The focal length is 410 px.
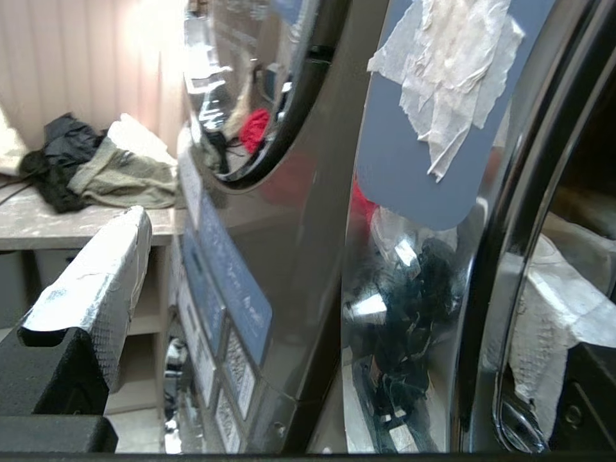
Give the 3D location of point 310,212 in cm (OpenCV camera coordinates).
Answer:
(0.1, -1.6, 35.0)

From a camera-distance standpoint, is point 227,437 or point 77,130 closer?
point 227,437

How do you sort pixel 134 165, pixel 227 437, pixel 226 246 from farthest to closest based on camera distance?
1. pixel 134 165
2. pixel 227 437
3. pixel 226 246

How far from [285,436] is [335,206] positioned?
1.000 feet

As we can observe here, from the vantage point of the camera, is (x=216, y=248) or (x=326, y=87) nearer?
(x=326, y=87)

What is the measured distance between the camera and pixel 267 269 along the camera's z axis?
412mm

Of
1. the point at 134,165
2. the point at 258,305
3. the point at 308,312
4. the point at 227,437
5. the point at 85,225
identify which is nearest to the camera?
the point at 308,312

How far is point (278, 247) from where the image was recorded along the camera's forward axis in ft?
1.277

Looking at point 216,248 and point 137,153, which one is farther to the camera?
point 137,153

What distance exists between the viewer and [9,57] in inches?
43.35

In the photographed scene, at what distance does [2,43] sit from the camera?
1.079 metres

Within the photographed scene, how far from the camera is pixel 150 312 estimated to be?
4.442ft

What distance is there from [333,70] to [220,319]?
0.363 meters

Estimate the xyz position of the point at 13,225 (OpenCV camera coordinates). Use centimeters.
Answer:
(-73.6, -1.4, 97.9)

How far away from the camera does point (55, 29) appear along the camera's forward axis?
1.110 meters

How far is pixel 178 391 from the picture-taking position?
103.7 cm

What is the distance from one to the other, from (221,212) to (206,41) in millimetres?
259

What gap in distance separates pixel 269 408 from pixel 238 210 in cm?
23.0

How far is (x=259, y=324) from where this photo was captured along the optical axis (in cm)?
44.4

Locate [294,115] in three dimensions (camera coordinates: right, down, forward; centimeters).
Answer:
(-1.2, -9.6, 35.0)

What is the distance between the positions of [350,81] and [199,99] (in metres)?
0.338

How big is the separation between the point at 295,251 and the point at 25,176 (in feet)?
3.543

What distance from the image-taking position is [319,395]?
44.9 cm
